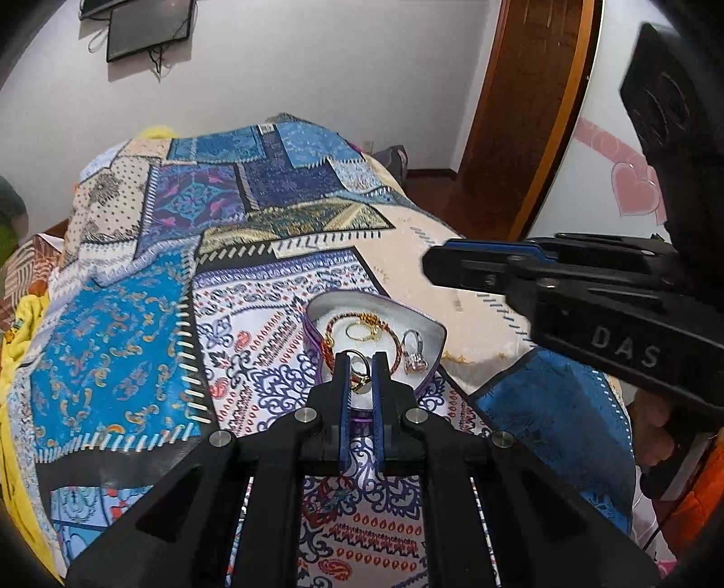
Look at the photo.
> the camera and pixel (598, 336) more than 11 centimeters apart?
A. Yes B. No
B.
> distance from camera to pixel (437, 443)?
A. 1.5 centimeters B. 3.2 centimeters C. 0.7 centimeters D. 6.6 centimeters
D.
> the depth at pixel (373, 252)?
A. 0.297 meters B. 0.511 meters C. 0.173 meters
A.
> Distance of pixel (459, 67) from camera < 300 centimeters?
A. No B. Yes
B.
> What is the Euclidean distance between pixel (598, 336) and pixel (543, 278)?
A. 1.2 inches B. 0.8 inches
A.
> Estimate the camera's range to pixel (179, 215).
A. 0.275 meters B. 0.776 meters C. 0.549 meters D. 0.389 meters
D.
